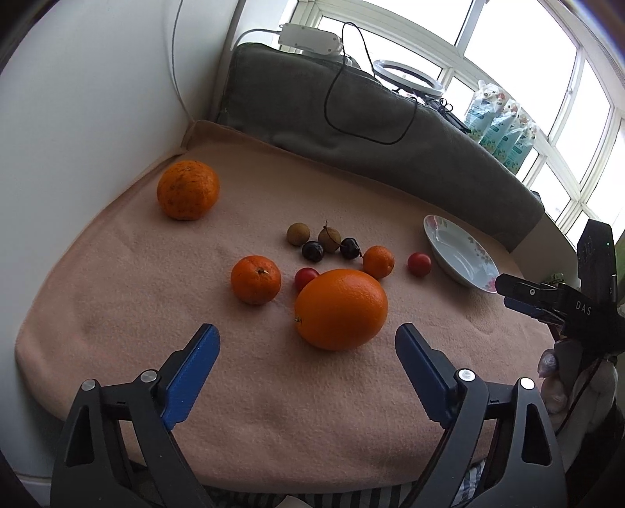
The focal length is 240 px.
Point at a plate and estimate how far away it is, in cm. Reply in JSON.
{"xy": [459, 253], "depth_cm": 37.8}
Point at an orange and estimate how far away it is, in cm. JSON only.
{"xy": [341, 309], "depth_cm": 15.7}
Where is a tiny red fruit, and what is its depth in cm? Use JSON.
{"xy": [420, 263], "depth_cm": 28.3}
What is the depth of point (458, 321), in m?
0.253
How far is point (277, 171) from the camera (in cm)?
36.7
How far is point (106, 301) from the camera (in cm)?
14.0
